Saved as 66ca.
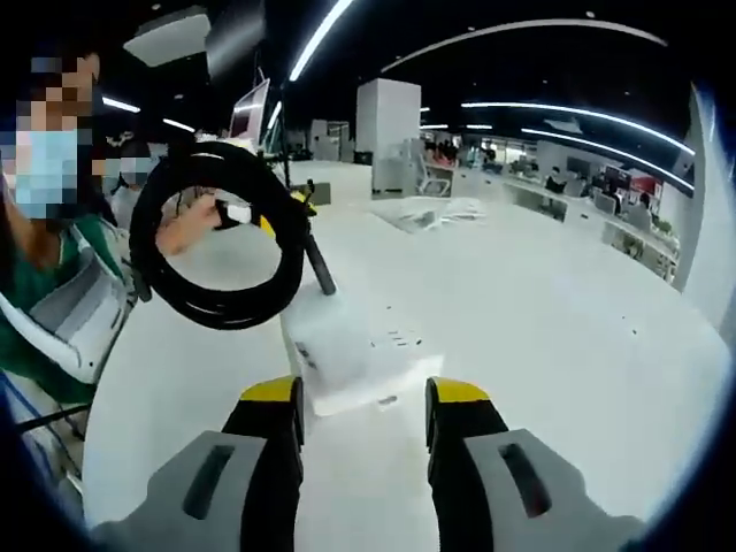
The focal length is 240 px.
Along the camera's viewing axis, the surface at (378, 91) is 11.7 ft out.
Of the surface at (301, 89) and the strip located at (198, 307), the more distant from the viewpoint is the surface at (301, 89).
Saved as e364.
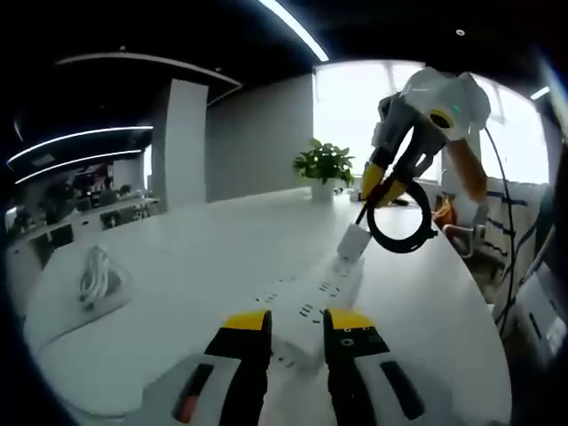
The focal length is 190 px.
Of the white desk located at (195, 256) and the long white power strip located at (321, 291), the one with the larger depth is the white desk.
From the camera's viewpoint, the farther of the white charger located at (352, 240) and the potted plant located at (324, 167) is the potted plant.
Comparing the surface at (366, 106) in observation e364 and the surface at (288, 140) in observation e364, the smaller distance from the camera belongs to the surface at (366, 106) in observation e364.
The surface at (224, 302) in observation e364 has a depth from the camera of 0.7 ft.
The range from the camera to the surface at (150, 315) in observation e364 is 0.5 ft.
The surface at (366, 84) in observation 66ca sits 12.3 ft from the camera.
